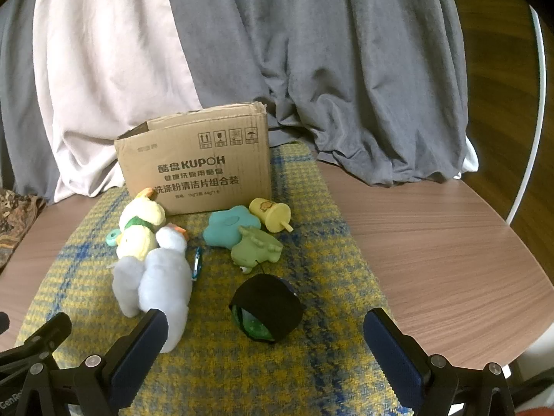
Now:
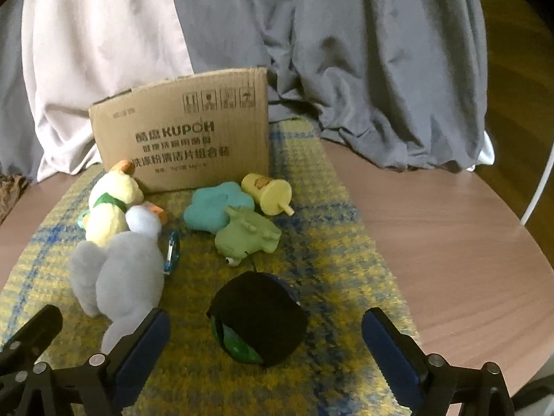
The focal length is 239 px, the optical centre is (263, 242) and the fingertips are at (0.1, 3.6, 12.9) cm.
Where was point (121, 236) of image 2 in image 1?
[157, 252]
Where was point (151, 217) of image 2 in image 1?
[178, 236]
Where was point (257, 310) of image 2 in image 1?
[268, 299]
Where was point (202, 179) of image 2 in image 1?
[216, 203]
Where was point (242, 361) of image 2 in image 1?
[256, 338]
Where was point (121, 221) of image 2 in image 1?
[151, 239]
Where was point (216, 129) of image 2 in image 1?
[226, 162]
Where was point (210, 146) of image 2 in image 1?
[222, 176]
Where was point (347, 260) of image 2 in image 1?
[337, 265]
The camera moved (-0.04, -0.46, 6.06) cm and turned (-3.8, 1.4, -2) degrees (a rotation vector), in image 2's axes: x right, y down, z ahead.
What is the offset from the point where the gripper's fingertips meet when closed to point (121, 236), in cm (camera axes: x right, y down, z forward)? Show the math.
Same point in image 1: (157, 252)
Lens distortion: too large to triangulate
Estimated depth ~ 17.7 cm
Right of the camera ~ -12.0 cm
Down from the camera ~ -0.5 cm
Offset = (right, down, depth) - fingertips = (-12.0, -0.5, 17.7) - (0.1, 3.6, 12.9) = (-12.1, -4.1, 4.8) cm
Would the fingertips close on that exact spot? no
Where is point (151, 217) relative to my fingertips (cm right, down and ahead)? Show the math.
Same point in image 1: (178, 236)
Lens distortion: too large to triangulate
Estimated depth ~ 20.8 cm
Right of the camera ~ -10.6 cm
Down from the camera ~ -2.4 cm
Offset = (right, down, depth) - fingertips = (-10.6, -2.4, 20.8) - (0.1, 3.6, 12.9) = (-10.7, -6.0, 7.9) cm
Would the fingertips close on that exact spot? no
